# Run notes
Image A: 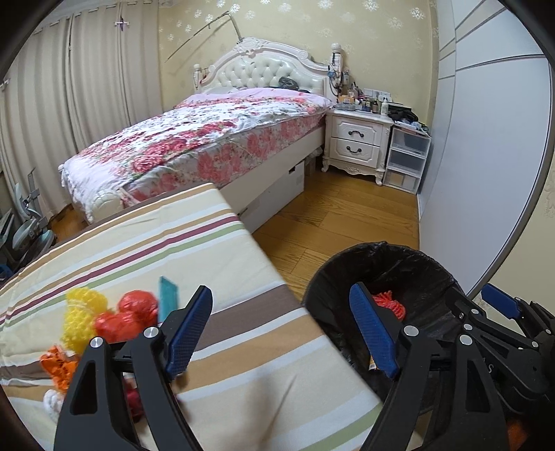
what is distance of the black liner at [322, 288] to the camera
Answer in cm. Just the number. 28.6
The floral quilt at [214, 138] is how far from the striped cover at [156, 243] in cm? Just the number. 57.7
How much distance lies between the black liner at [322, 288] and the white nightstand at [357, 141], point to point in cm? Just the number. 153.9
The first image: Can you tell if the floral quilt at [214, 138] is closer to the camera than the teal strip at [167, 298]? no
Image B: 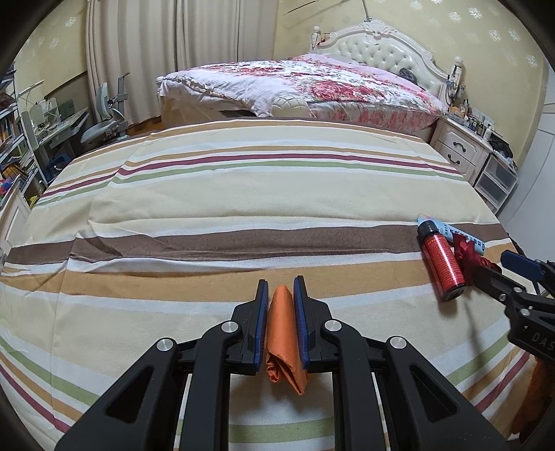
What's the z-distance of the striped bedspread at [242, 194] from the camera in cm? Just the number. 19.1
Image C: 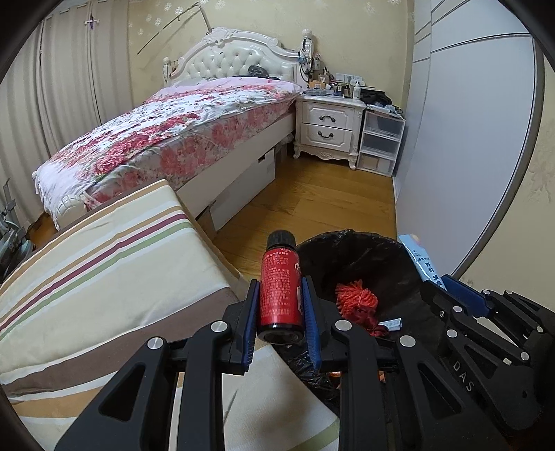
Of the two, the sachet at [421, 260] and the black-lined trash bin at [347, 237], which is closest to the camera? sachet
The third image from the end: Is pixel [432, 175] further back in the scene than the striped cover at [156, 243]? yes
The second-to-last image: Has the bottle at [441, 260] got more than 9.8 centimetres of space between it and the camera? yes
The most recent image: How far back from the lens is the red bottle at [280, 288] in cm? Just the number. 10.6
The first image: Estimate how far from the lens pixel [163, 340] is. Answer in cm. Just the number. 6.7
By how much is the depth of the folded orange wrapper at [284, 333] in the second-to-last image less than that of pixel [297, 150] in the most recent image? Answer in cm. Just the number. 162.0
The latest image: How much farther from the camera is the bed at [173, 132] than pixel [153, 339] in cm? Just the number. 55.2
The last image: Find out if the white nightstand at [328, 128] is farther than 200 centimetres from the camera no
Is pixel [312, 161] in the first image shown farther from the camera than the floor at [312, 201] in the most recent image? yes
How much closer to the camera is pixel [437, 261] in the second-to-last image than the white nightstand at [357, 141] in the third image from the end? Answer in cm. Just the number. 135.1
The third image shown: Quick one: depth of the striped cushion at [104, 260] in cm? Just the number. 19.0
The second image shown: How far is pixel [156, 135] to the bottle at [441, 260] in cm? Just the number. 42.1
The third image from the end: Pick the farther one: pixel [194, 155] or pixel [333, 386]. pixel [194, 155]
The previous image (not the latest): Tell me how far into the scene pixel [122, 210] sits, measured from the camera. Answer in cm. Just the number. 17.1
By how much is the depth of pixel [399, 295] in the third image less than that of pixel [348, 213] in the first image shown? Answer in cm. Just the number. 103.7
